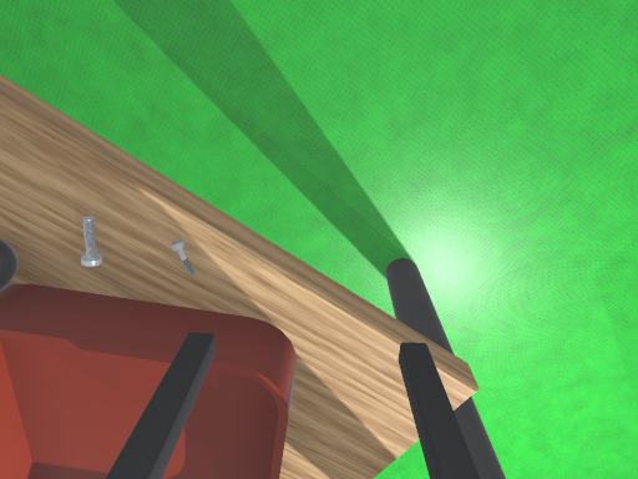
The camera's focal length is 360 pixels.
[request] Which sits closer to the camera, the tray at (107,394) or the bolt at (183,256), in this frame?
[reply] The bolt
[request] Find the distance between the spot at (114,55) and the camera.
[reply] About 82.1 centimeters
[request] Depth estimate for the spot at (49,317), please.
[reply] About 21.7 centimeters
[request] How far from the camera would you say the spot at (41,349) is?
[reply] About 26.3 centimeters
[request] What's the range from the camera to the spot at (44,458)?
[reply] About 31.2 centimeters
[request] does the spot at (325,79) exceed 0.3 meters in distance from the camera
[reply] Yes
